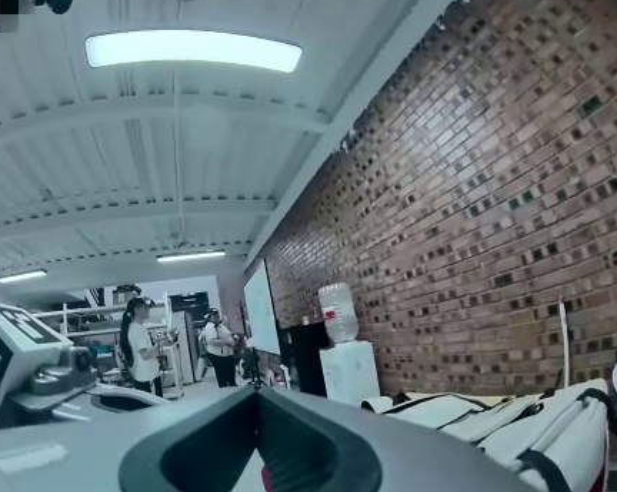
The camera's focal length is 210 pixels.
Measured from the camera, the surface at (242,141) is two hundred ten centimetres away.
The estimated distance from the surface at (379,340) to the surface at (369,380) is thirty-one centimetres.
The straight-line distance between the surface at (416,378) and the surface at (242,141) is two hundred fifty-four centimetres.
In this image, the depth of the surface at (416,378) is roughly one hundred twenty-four centimetres.
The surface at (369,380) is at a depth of one hundred thirty-three centimetres.
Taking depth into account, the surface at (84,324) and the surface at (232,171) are three hundred ninety-one centimetres apart.
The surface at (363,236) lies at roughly one hundred seventy-one centimetres from the camera.
